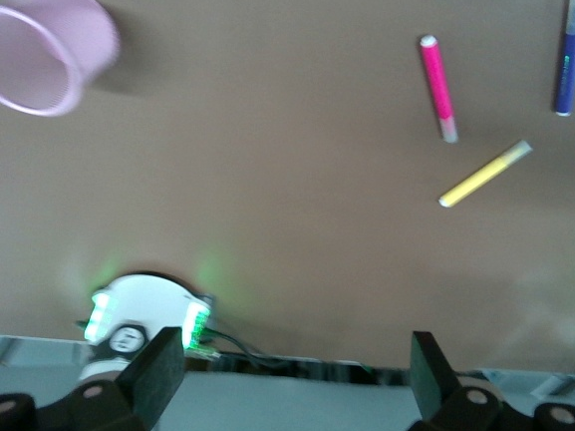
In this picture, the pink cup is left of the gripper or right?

Left

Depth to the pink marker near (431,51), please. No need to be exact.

16 inches

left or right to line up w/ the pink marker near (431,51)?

Right

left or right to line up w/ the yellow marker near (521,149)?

Right

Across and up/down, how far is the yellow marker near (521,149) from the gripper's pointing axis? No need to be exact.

10 inches right, 4 inches up

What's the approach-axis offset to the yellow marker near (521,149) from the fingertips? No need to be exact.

13 inches

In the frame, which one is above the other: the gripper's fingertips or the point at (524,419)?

The gripper's fingertips

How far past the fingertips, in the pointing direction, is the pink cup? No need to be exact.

6 inches

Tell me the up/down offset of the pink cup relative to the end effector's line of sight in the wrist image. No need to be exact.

7 inches up

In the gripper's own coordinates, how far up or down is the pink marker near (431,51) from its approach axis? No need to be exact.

8 inches up

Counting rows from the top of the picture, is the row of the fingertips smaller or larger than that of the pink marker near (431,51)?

Larger

